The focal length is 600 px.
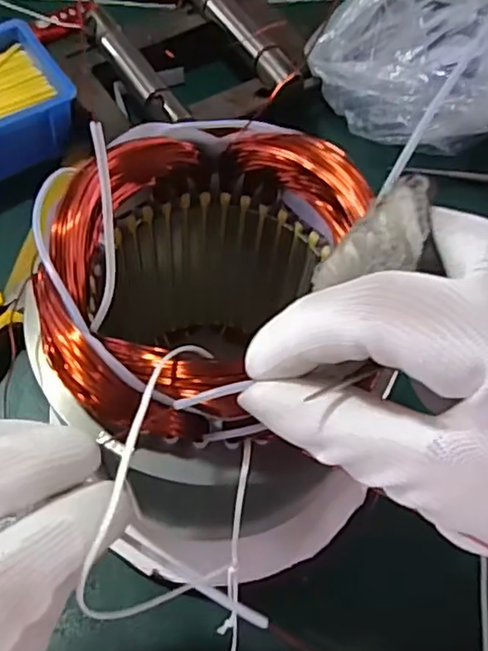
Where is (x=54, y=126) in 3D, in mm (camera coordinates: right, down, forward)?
(-141, -142, 447)

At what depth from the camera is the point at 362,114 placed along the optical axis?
18.84 inches

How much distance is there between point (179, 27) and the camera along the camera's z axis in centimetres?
52.4

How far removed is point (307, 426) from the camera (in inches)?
6.75

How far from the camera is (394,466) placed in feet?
0.538

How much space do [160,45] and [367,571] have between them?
16.91 inches

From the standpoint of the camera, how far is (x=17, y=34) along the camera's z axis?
1.543 feet

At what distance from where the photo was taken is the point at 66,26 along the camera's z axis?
54.6 cm

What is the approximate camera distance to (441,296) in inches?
5.71

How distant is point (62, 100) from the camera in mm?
444

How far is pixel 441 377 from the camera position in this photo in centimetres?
14.4

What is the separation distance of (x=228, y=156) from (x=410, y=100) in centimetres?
23.9

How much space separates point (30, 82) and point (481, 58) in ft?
1.103

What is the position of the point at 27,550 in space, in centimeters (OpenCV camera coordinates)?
(-5.3, 5.5, 13.7)

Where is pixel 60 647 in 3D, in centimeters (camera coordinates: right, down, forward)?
(-10.1, 17.7, 30.5)
